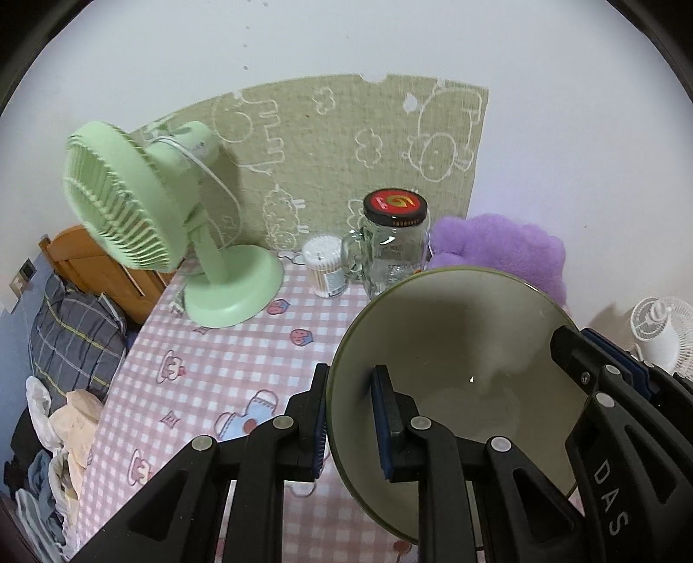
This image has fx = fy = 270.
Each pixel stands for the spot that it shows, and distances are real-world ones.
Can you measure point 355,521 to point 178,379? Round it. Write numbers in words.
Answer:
twenty-eight centimetres
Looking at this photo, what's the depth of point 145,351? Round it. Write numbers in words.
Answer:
thirty-two centimetres
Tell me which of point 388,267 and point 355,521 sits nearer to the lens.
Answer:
point 355,521
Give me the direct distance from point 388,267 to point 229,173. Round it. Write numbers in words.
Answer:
twenty-nine centimetres
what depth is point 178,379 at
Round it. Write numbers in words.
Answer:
thirty centimetres
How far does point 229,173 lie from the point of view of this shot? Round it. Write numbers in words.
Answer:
thirty-five centimetres
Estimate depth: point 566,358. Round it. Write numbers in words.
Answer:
nine centimetres
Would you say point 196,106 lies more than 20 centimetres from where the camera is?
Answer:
yes
